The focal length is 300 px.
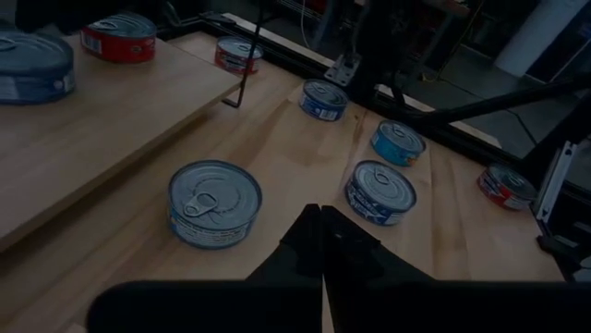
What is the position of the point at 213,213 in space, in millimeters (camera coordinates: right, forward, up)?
(-73, 260, -39)

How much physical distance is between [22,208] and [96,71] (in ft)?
0.645

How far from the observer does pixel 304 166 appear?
15.81 inches

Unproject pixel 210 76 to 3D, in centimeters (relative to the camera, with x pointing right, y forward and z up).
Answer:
(-11.9, 40.7, 12.6)

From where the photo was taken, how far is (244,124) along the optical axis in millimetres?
429

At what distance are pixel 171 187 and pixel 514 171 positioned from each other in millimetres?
579

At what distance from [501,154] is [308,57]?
457mm

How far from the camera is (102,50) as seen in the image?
344 mm

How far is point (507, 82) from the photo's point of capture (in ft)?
16.193

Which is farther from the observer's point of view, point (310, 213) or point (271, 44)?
point (271, 44)

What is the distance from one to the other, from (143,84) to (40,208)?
18.9 centimetres

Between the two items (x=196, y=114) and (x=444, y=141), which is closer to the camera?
(x=196, y=114)

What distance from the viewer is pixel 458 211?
1.456 feet

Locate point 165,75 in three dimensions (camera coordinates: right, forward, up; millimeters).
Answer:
(-165, 372, 116)

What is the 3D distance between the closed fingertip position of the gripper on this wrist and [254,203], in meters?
0.183

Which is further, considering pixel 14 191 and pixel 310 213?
pixel 14 191

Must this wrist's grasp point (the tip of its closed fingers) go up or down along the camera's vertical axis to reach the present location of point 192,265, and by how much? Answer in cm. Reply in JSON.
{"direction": "down", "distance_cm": 6.2}

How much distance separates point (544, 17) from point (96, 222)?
5.849 metres

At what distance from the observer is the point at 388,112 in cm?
60.4

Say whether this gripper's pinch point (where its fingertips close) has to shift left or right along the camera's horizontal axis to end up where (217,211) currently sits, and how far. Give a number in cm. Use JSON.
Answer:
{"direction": "left", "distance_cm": 8.1}

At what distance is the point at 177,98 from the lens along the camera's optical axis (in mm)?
344

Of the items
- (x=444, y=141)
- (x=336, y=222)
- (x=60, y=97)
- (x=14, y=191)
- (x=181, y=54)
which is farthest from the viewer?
(x=444, y=141)

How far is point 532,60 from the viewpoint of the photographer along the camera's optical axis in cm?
448.0

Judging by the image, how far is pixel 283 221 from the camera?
12.54 inches

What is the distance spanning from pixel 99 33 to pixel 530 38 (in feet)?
18.855

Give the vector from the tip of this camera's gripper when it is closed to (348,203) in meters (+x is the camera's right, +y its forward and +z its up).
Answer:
(0.053, 0.263, -0.025)

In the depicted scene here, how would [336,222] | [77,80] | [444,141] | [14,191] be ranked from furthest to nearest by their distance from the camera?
[444,141] → [77,80] → [14,191] → [336,222]
